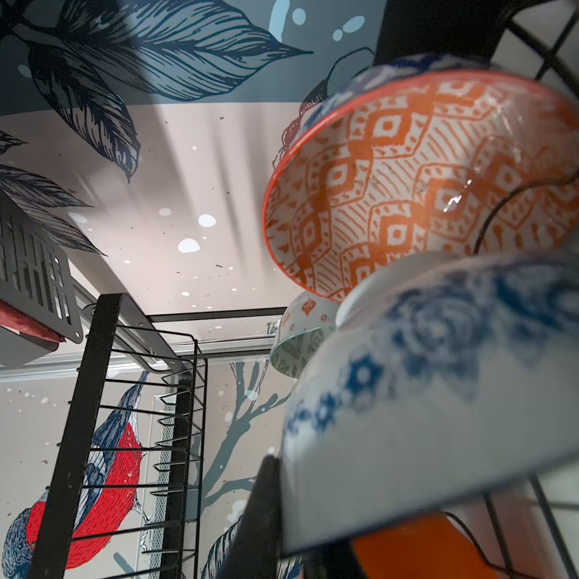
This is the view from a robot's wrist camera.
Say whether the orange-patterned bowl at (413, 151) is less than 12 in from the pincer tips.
Yes.
